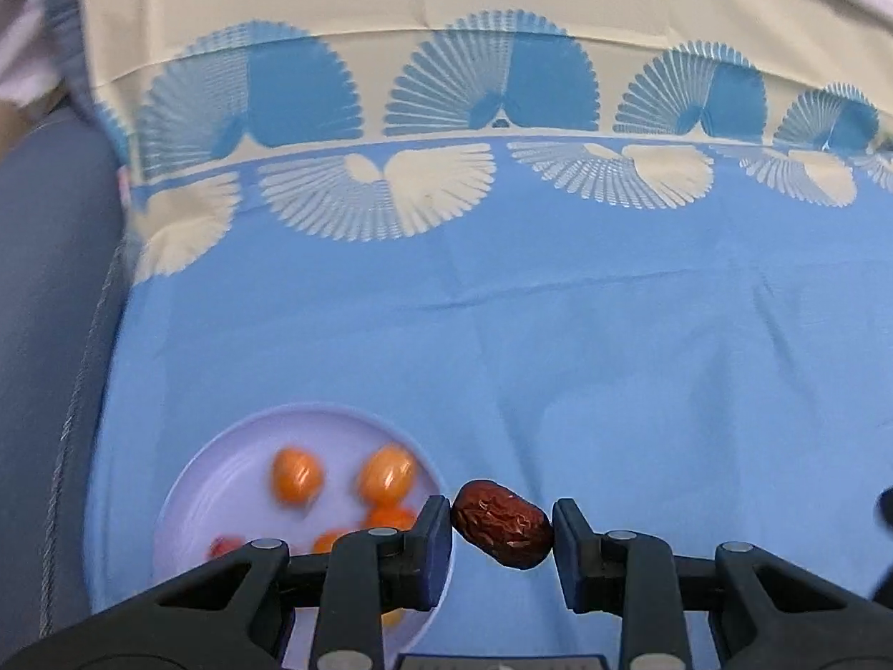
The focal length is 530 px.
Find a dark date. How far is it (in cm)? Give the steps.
Pixel: (498, 521)
Edges: (484, 551), (520, 497)
Apparent size = √((520 - 484)² + (551 - 497)²) = 65 px
Physical size ≈ 1.7 cm
Depth = focal length · physical size / apparent size = 530 · 1.7 / 65 = 13.9 cm
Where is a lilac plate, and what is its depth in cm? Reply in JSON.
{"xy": [220, 495], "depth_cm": 32.5}
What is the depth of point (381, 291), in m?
0.472
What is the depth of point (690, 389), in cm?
42.2
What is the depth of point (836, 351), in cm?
46.5
